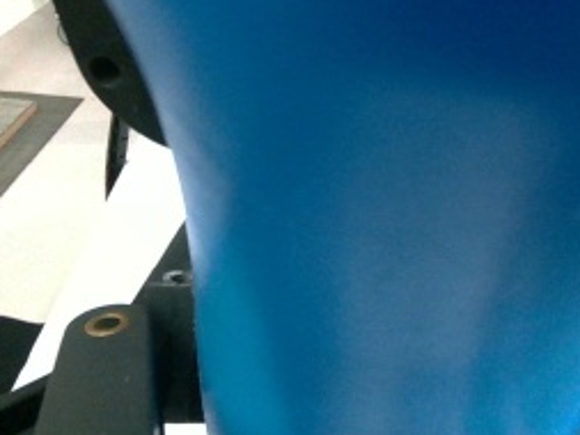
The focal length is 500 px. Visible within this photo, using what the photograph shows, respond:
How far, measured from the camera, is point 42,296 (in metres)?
1.031

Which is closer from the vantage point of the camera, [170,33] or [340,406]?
[170,33]

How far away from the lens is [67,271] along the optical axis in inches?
42.61

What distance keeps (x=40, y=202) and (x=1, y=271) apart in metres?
0.222

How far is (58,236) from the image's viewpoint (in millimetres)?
1158

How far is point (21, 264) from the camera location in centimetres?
109.3

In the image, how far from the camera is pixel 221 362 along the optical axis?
69 mm

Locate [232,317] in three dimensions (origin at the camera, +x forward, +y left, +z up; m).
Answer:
(0.062, 0.007, -0.012)

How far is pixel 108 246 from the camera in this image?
0.784 feet

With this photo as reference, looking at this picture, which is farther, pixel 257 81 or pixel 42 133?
pixel 42 133

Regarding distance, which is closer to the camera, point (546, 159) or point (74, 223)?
point (546, 159)

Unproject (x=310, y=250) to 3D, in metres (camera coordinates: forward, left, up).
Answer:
(0.051, -0.002, -0.003)

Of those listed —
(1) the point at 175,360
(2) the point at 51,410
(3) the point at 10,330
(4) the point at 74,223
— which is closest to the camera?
(2) the point at 51,410

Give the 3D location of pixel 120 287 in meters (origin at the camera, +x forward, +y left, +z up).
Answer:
(0.221, 0.074, -0.030)

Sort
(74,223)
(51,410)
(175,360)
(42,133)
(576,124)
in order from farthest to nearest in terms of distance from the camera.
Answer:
(42,133) → (74,223) → (175,360) → (51,410) → (576,124)

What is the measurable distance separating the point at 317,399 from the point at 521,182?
37mm

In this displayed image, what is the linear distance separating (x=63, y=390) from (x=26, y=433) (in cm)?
1.3

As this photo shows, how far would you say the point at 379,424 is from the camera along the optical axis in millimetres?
64

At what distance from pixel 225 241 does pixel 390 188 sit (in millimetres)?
20

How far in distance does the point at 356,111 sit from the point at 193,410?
0.062m

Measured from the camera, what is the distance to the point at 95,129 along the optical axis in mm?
1495

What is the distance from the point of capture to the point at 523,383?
60 mm
